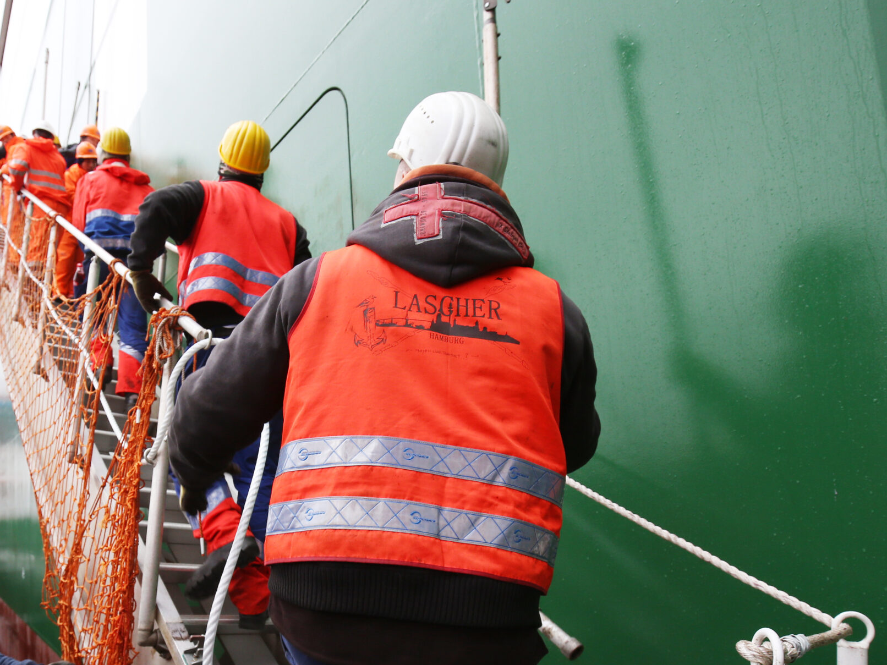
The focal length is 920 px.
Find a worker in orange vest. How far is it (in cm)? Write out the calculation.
Location: (217, 300)
Edges: (222, 139), (242, 625)
Span in the image = √((242 - 222)² + (625 - 139)²) = 486 px
Actual span ≈ 167.2 cm
Distance from the camera = focal length · actual span / span in the image = 920 · 167.2 / 486 = 316.5 cm
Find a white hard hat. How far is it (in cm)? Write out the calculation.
Location: (454, 135)
Edges: (402, 129), (509, 142)
Span in the image = √((509 - 402)² + (142 - 129)²) = 108 px
Actual span ≈ 21.0 cm
Distance from the camera = focal length · actual span / span in the image = 920 · 21.0 / 108 = 178.9 cm
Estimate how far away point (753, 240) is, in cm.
203.7
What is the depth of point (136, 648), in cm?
258.6
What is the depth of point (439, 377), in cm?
150.1
